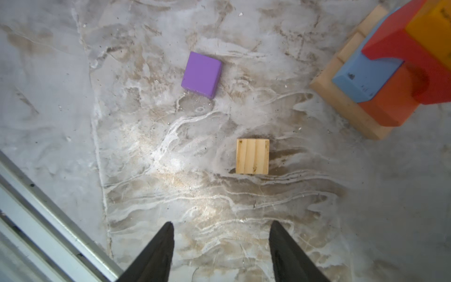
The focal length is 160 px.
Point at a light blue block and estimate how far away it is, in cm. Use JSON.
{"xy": [362, 75], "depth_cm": 11.8}
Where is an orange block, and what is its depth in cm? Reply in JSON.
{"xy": [392, 106], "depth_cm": 11.8}
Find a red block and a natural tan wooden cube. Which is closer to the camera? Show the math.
Red block: at (390, 43), depth ≈ 9.8 cm
Natural tan wooden cube: at (252, 149), depth ≈ 14.2 cm
Depths: 9.8 < 14.2
Answer: red block
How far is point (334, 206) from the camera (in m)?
0.156
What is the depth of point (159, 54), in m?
0.155
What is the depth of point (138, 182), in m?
0.165
